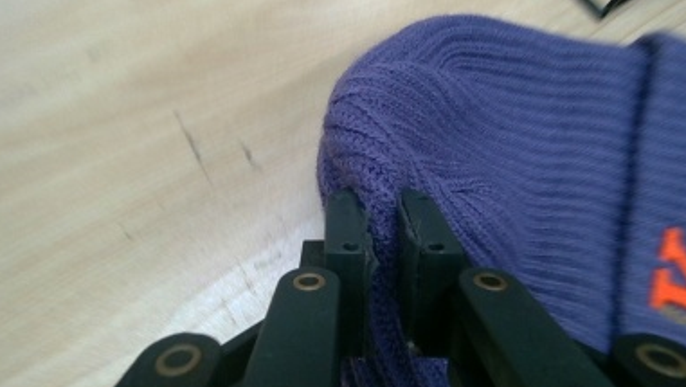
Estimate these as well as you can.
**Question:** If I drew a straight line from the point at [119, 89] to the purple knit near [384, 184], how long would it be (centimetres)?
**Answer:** Around 15.7 cm, point to point.

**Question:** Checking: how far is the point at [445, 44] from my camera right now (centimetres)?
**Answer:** 16.3 cm from the camera.

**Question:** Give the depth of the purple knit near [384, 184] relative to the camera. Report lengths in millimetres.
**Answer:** Maybe 106 mm.

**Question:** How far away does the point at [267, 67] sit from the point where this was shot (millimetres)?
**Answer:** 198 mm from the camera.

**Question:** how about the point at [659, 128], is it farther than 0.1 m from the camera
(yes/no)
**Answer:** yes

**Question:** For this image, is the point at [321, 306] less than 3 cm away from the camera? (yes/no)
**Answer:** no

